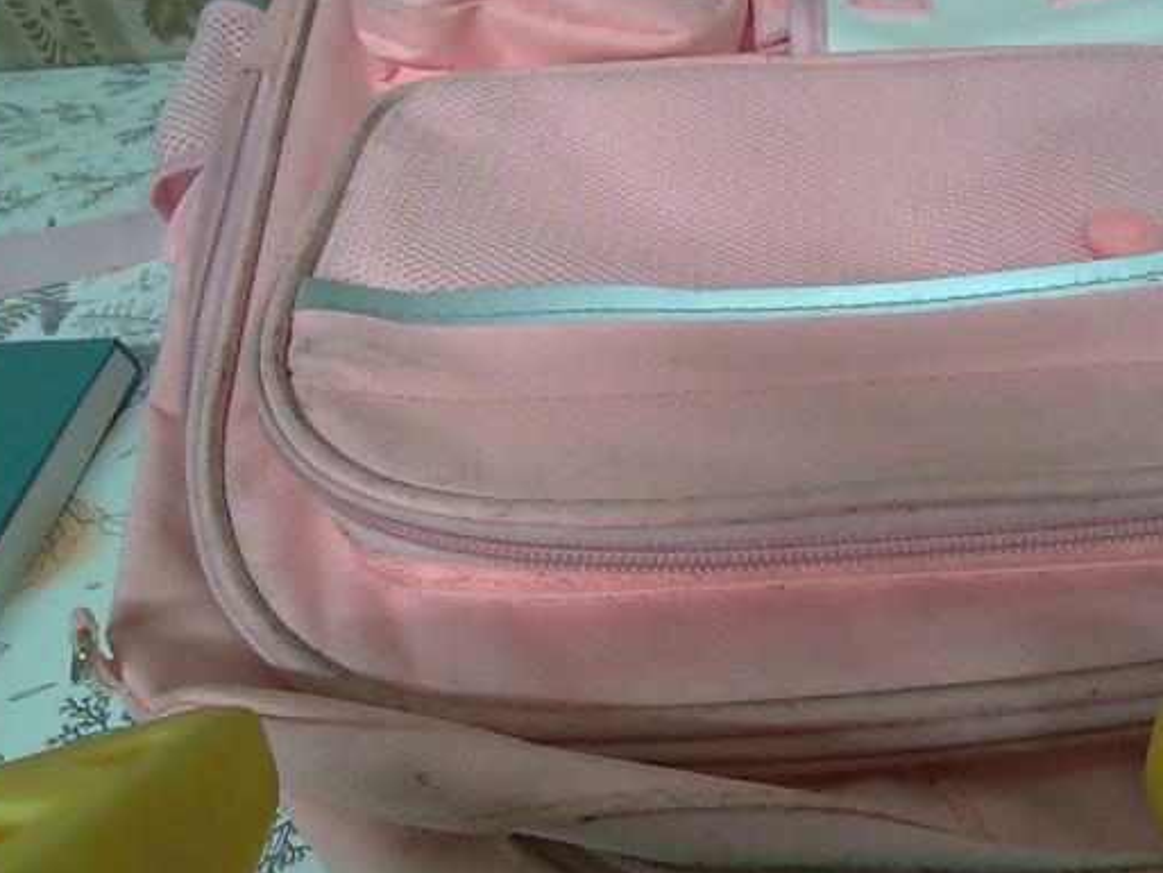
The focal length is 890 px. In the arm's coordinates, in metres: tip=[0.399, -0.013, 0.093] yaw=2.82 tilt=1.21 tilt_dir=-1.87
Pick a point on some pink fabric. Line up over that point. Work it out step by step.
Pink fabric: pixel (660, 821)
Where the gripper would land: (726, 841)
Offset right in the picture ≈ -0.009 m
Offset up in the picture ≈ 0.002 m
Picture right, in the arm's axes = (cos(yaw), sin(yaw)) = (cos(2.82), sin(2.82)) = (-0.949, 0.316)
Picture up, in the arm's axes = (-sin(yaw), cos(yaw)) = (-0.316, -0.949)
Move = offset right × picture right + offset up × picture up = -0.009 × (-0.949, 0.316) + 0.002 × (-0.316, -0.949) = (0.008, -0.005) m
Goal = tip + move = (0.399, -0.013) + (0.008, -0.005) = (0.407, -0.018) m
Length of the move = √(0.008² + (-0.005)²) = 0.009 m
Lined up before moving (within 0.02 m)? 0.009 < 0.02, so yes
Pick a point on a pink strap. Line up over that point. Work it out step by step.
Pink strap: pixel (10, 266)
Where the gripper would land: (726, 841)
Offset right in the picture ≈ -0.240 m
Offset up in the picture ≈ 0.204 m
Picture right, in the arm's axes = (cos(yaw), sin(yaw)) = (cos(2.82), sin(2.82)) = (-0.949, 0.316)
Picture up, in the arm's axes = (-sin(yaw), cos(yaw)) = (-0.316, -0.949)
Move = offset right × picture right + offset up × picture up = -0.240 × (-0.949, 0.316) + 0.204 × (-0.316, -0.949) = (0.163, -0.269) m
Goal = tip + move = (0.399, -0.013) + (0.163, -0.269) = (0.562, -0.282) m
Length of the move = √(0.163² + (-0.269)²) = 0.315 m
Lined up before moving (within 0.02 m)? 0.315 ≥ 0.02, so no
